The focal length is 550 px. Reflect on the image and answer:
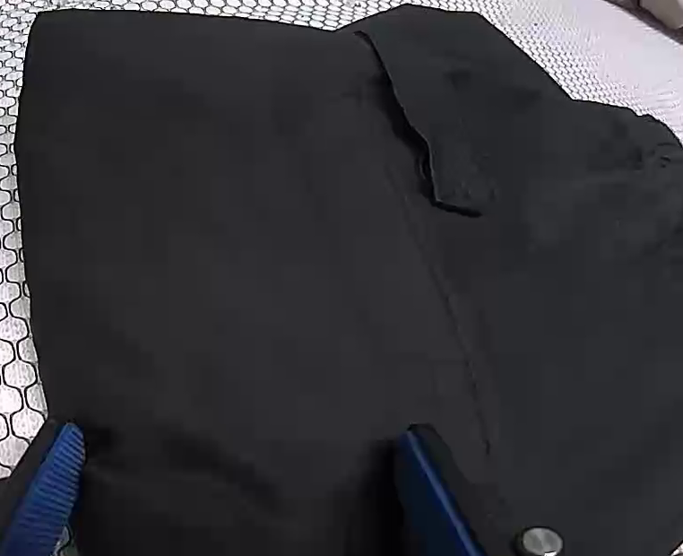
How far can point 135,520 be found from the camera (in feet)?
0.322

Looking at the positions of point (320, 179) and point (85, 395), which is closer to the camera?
point (85, 395)

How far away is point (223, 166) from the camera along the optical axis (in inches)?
6.47

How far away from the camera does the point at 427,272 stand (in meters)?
0.161

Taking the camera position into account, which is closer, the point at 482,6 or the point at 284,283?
the point at 284,283

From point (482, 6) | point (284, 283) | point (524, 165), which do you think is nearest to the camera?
point (284, 283)

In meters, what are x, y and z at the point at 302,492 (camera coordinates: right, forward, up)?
(-0.007, 0.110, -0.044)

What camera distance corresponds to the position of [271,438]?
11.5 cm

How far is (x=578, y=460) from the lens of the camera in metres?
0.140

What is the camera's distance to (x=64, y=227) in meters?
0.137

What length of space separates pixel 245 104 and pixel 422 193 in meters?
0.068

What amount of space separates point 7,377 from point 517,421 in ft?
0.454

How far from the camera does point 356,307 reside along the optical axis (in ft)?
0.480

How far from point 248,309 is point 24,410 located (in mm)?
65

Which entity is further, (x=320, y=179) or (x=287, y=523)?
(x=320, y=179)

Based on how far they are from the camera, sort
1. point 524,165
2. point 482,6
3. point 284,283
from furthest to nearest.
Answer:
1. point 482,6
2. point 524,165
3. point 284,283

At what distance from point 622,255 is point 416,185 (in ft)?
0.287

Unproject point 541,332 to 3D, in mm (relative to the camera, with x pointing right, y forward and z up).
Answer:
(62, 163, -16)

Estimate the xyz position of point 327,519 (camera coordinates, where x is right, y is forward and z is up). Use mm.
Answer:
(-1, 108, -50)

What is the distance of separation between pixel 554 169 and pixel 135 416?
180 millimetres

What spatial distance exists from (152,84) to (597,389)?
177mm

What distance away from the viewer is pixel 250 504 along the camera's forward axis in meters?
0.106

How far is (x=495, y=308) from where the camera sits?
0.163 m
